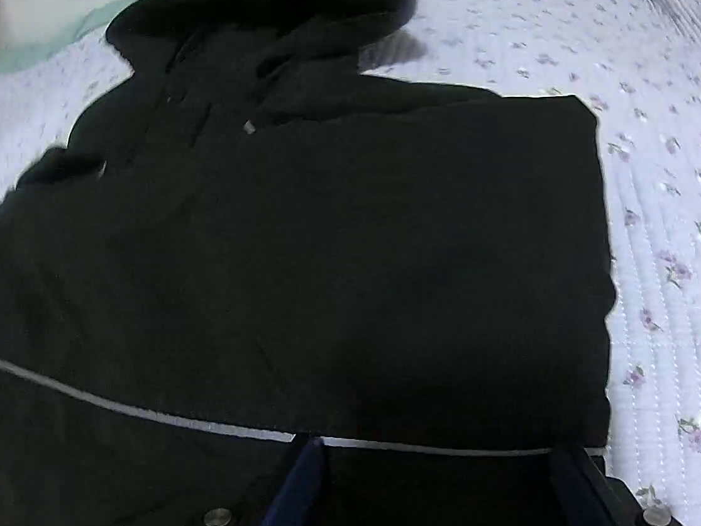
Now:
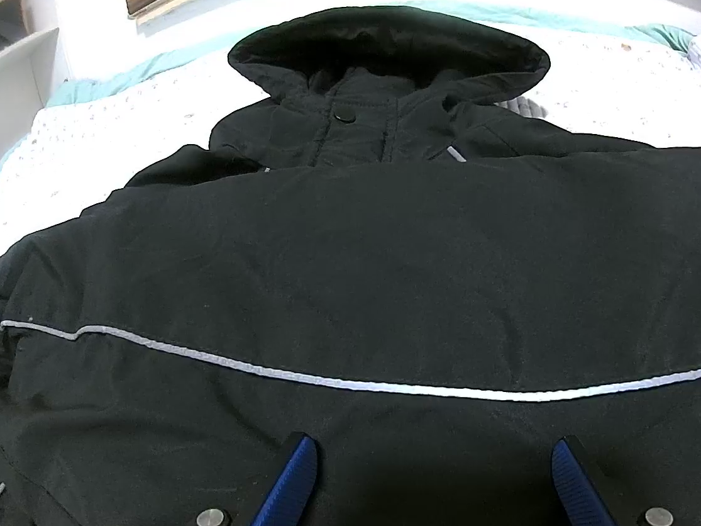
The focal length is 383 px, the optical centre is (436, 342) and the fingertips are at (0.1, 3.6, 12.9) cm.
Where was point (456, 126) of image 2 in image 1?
[271, 92]
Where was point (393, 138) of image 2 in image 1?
[214, 113]
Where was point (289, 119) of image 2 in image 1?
[128, 108]
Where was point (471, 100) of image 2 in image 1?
[306, 55]
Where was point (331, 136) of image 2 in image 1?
[154, 122]
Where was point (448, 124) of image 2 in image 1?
[264, 91]
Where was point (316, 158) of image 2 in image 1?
[133, 153]
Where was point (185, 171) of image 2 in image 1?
[47, 174]
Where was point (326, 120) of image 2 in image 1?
[157, 102]
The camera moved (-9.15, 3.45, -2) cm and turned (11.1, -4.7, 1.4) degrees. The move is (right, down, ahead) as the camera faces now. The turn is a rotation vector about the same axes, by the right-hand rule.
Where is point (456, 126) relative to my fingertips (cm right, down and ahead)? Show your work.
In image 1: (271, 92)
Lens distortion: too large to triangulate
Depth ≈ 20.9 cm
Right of the camera ≈ 1.2 cm
Down from the camera ≈ -13.3 cm
From the fingertips = (right, down, depth) − fingertips = (1.2, -13.3, 20.9) − (0.1, 3.6, 12.9) = (1.1, -16.9, 8.0) cm
Is that point where the fingertips would close? no
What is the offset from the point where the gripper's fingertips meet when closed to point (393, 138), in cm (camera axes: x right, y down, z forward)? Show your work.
In image 1: (214, 113)
Lens distortion: too large to triangulate
Depth ≈ 20.4 cm
Right of the camera ≈ -2.6 cm
Down from the camera ≈ -12.2 cm
From the fingertips = (right, down, depth) − fingertips = (-2.6, -12.2, 20.4) − (0.1, 3.6, 12.9) = (-2.7, -15.8, 7.5) cm
Is that point where the fingertips would close? no
